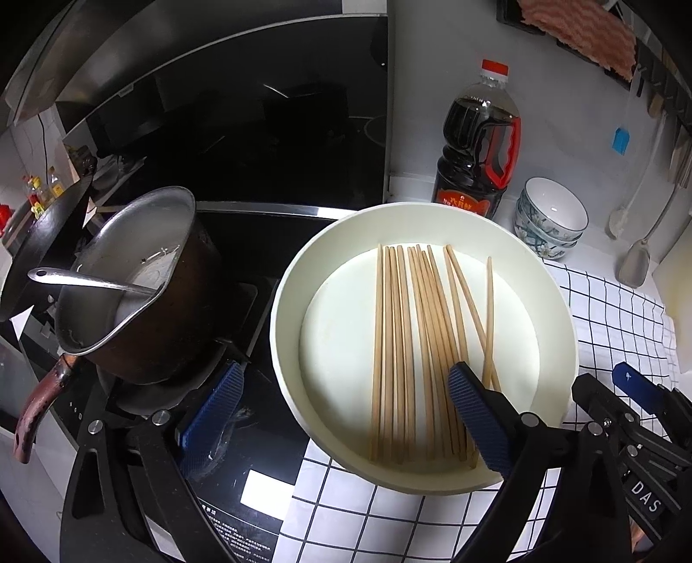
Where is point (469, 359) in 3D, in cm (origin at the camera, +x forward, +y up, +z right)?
(23.9, -7.0, 12.3)

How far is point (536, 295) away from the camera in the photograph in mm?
247

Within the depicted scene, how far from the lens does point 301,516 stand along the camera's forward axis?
6.78 inches

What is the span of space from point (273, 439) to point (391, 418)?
112 millimetres

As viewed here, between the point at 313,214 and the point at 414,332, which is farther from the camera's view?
the point at 313,214

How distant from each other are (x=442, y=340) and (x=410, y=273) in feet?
0.292

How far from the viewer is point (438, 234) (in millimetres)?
313

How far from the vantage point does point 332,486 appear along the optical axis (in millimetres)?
191

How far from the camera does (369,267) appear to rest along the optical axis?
309mm

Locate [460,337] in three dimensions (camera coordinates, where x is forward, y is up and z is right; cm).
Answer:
(25.2, -4.9, 11.8)

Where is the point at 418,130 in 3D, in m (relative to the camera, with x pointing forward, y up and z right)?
(0.343, 0.244, 0.110)

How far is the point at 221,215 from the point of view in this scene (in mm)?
432

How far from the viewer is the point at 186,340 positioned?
0.187 meters

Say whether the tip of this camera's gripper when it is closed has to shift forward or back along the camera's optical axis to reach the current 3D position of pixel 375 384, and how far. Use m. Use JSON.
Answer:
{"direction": "forward", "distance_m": 0.100}

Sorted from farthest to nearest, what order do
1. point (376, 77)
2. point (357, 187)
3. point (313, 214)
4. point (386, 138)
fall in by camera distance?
point (313, 214)
point (357, 187)
point (386, 138)
point (376, 77)

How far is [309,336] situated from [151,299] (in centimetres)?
15.7

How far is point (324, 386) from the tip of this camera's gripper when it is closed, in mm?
117

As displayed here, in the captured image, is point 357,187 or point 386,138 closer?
point 386,138

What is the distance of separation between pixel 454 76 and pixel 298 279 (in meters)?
0.345

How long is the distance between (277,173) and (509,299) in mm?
370

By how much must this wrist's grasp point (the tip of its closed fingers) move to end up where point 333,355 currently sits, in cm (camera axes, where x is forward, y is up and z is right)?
(12.0, -2.8, -1.2)

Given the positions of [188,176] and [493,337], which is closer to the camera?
[493,337]

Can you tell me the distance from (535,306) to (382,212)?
211 mm

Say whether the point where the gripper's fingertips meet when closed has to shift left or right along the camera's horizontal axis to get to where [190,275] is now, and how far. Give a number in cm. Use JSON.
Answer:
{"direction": "left", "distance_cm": 11.9}

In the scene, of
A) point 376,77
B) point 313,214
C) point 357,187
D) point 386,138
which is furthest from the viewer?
point 313,214

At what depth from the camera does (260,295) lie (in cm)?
31.9

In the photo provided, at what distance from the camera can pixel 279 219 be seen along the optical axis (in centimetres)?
40.8
